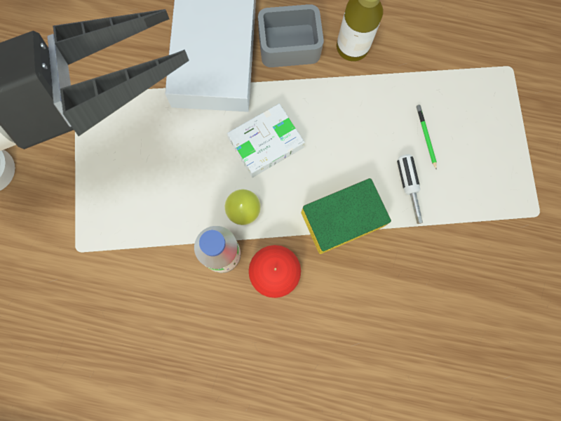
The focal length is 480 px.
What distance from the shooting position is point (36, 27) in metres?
0.76

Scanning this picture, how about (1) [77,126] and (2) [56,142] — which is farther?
(2) [56,142]

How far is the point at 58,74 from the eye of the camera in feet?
1.28

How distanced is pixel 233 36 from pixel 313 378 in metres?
0.51

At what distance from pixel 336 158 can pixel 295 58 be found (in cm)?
16.5

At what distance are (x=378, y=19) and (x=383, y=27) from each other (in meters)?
0.12

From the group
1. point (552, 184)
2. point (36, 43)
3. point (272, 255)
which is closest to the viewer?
point (36, 43)

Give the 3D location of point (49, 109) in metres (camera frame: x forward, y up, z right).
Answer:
(0.383, 0.080, -0.183)

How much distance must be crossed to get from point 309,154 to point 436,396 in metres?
0.39

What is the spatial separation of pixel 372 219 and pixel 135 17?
396 mm

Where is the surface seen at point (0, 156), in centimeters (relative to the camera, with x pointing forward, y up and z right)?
(68.4, 7.7, -39.7)

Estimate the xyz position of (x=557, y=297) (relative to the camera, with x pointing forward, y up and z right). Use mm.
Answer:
(701, -127, 401)

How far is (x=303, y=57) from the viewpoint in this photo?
737 millimetres

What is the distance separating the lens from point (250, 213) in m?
0.67

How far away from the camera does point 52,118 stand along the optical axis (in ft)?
1.28

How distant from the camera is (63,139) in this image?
2.384ft

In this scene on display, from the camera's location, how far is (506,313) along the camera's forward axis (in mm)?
695

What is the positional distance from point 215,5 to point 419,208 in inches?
16.80

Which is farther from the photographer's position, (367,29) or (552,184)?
(552,184)

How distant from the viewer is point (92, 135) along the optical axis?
0.73 meters

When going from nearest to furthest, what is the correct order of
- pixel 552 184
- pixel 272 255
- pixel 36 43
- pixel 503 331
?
1. pixel 36 43
2. pixel 272 255
3. pixel 503 331
4. pixel 552 184

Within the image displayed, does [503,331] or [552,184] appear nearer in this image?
[503,331]

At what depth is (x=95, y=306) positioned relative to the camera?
0.68 metres
